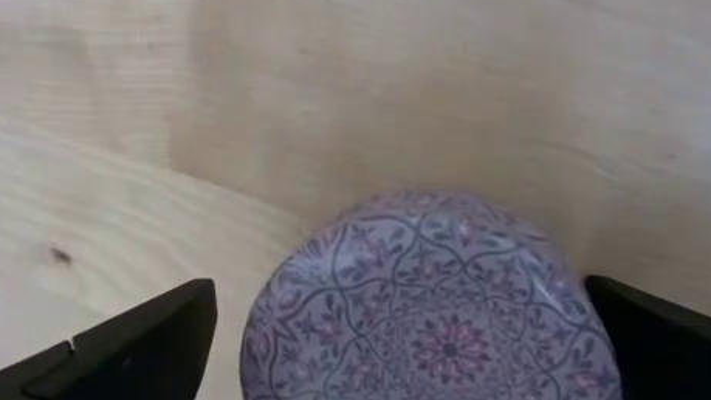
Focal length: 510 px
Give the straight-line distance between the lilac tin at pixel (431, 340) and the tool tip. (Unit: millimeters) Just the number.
31
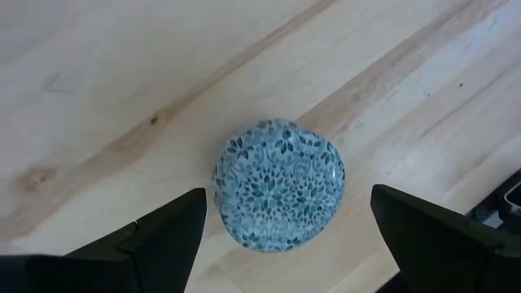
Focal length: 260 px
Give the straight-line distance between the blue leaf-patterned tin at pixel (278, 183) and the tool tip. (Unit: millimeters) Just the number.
9
